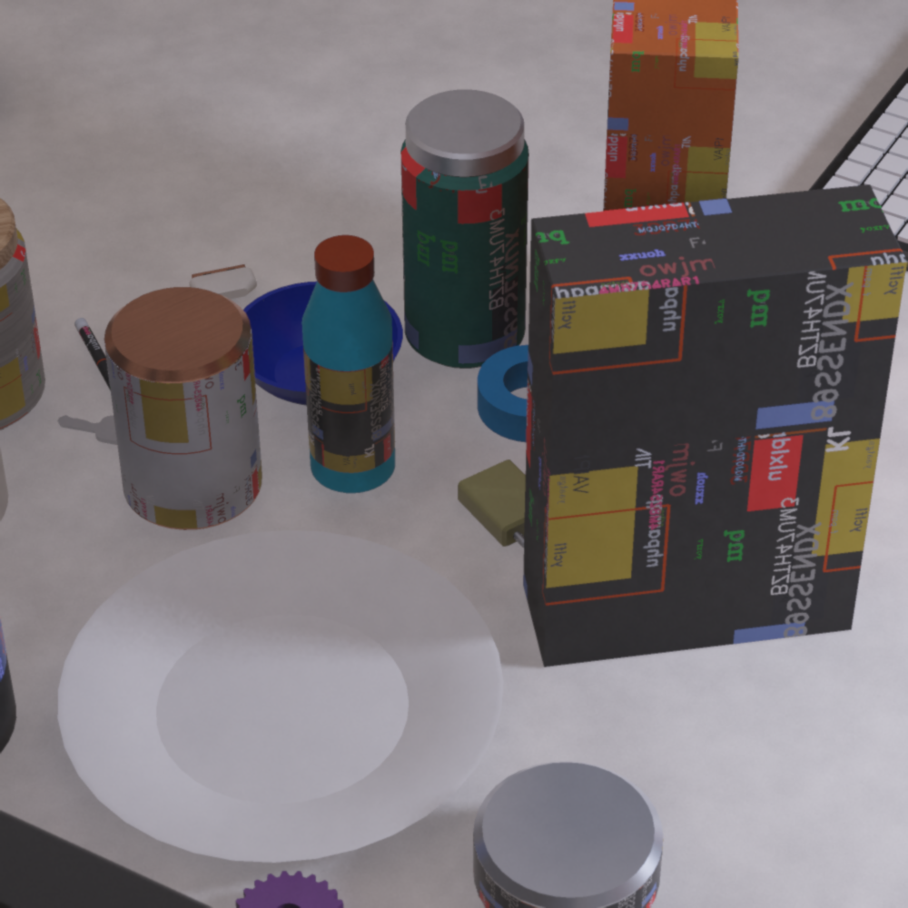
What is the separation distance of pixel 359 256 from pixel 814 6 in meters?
0.56

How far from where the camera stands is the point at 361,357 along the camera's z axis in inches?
49.87

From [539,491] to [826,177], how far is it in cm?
41.9

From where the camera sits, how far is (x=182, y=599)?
125.5cm

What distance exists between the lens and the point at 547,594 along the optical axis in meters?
1.20

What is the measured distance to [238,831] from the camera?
114.5 cm

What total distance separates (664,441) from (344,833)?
231 mm

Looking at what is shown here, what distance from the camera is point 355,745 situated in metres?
1.19

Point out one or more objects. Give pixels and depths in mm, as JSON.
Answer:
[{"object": "can", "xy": [184, 407], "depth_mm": 1246}, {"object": "plug", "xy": [226, 281], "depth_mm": 1448}]

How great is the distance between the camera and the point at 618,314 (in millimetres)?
1089

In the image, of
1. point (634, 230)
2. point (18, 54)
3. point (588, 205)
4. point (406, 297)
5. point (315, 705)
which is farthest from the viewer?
point (18, 54)

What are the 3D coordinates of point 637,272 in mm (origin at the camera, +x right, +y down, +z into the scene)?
(80, -79, 1089)

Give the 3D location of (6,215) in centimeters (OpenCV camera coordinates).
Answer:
(-23.5, -12.5, 131.5)

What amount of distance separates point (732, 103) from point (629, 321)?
118 millimetres

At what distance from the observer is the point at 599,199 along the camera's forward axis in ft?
4.99

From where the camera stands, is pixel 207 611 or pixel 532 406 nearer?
pixel 532 406

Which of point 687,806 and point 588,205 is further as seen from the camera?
point 588,205

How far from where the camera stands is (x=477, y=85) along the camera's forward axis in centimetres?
161.0
